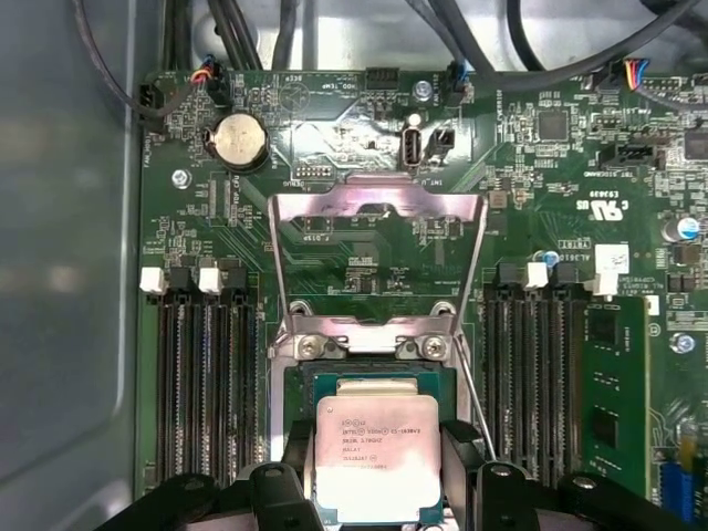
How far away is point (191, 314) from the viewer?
166mm

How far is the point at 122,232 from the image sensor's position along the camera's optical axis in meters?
0.163

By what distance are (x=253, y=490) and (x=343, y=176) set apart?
0.376 feet

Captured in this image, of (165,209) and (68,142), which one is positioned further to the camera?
(165,209)

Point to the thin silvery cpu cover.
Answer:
(375, 194)

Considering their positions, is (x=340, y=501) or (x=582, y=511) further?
(x=340, y=501)

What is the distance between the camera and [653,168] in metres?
0.172

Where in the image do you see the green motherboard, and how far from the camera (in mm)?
(531,166), 172 mm

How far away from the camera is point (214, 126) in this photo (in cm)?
16.7

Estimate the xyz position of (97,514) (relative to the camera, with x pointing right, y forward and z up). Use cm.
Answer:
(-8.7, 14.9, -8.4)

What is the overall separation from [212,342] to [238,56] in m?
0.119

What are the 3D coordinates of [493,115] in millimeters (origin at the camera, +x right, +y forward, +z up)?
(56, 173, 61)

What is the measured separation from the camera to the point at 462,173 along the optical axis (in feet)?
0.564

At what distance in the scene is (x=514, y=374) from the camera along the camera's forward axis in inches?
6.54

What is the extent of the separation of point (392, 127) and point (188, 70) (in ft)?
0.278

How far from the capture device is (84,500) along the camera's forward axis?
0.462ft

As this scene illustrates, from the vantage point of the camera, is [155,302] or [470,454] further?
[155,302]

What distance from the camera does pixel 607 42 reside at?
0.616 ft

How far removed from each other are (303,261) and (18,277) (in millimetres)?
89
